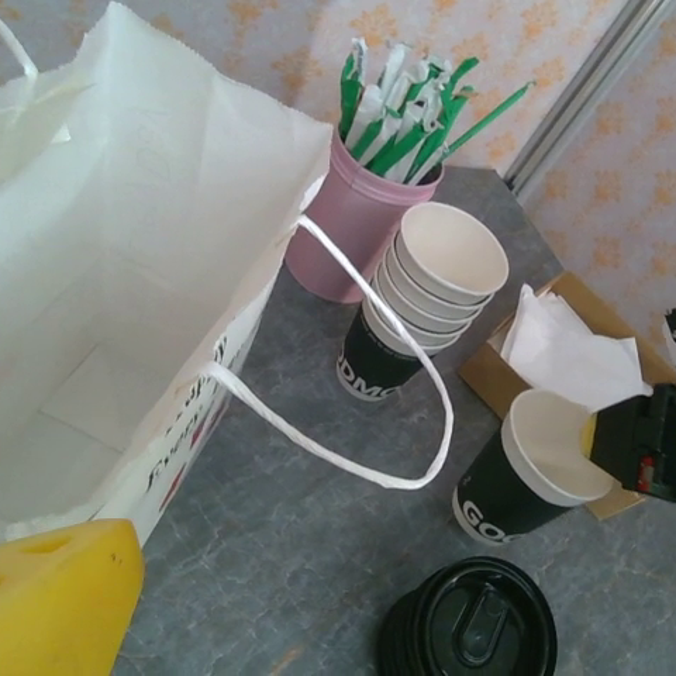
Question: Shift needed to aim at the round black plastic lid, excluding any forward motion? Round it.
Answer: Shift it 2 inches to the right and 10 inches down.

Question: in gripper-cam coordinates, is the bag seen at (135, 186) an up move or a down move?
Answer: Shift up, then it points at the bag.

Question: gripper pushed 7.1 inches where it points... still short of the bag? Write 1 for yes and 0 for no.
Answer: 1

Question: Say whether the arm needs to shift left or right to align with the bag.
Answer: It's left for the bag.

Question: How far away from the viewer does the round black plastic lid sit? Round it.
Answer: Around 14 inches.

